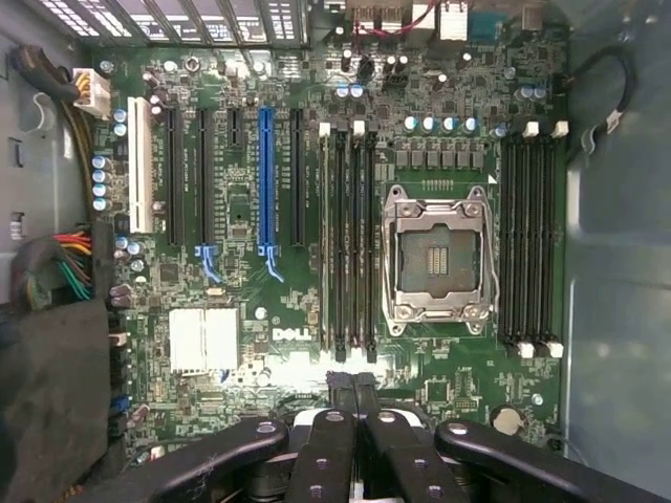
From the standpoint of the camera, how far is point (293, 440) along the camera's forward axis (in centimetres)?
10.3

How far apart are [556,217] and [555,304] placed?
63 mm

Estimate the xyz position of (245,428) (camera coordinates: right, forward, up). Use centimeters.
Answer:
(-2.1, 9.9, -4.1)

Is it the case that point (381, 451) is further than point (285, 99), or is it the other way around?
point (285, 99)

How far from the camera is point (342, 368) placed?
29.0 centimetres

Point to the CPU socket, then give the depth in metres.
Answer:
(437, 263), 0.287 metres

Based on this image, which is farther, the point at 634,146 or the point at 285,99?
the point at 285,99

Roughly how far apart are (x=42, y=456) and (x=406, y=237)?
0.24 m

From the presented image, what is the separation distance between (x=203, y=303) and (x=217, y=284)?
1.6cm

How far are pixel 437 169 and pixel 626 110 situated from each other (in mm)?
112

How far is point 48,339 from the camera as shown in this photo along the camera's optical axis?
20.3cm

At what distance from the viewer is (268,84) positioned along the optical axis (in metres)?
0.28

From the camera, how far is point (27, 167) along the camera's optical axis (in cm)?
22.7

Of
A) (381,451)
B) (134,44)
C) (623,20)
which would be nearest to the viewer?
(381,451)

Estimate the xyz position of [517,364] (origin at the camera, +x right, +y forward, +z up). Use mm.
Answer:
(132, 297, -78)

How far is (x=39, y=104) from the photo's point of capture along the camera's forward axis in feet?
0.75

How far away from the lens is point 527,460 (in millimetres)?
86

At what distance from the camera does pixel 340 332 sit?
28.7 cm
